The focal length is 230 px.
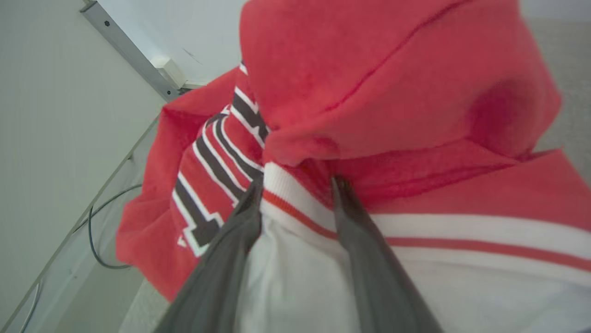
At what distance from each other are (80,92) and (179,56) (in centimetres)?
25.6

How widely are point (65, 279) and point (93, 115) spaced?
1.386 ft

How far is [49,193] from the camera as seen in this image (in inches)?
19.38

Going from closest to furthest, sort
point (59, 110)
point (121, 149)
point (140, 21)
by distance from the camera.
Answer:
point (59, 110) < point (140, 21) < point (121, 149)

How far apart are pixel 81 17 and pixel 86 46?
0.058 metres

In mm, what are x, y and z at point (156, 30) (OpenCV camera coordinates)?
(-361, -378, 556)

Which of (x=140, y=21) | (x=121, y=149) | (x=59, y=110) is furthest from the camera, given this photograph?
(x=121, y=149)

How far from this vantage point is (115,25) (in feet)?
1.689

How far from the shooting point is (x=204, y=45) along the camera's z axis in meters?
0.560

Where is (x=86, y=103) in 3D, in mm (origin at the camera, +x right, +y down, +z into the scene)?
(-509, -178, 517)

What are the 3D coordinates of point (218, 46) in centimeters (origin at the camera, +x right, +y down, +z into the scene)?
(-19.5, -32.8, 55.3)

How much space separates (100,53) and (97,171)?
0.297 metres

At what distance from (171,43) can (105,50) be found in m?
0.154

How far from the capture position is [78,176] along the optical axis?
541 mm

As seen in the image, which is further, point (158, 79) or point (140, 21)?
point (158, 79)

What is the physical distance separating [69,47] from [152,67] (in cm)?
18.8

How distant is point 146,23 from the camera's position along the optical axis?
0.541m

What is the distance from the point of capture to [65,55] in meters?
0.457

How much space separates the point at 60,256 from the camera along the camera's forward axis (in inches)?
21.58

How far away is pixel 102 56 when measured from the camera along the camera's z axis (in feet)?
1.697

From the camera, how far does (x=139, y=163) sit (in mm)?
676

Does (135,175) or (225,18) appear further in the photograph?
(135,175)
